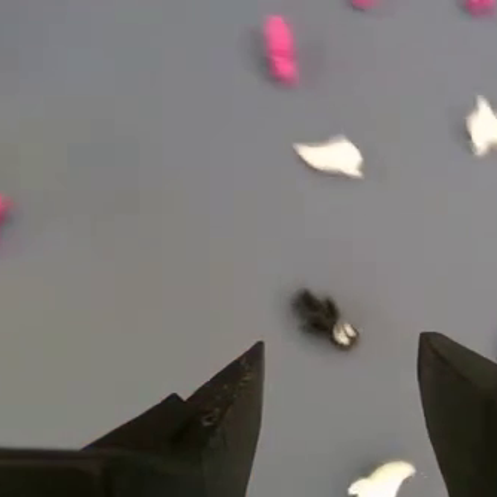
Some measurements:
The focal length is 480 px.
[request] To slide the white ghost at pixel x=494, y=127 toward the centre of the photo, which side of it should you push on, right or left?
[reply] Right
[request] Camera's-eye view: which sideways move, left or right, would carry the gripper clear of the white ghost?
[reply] Left
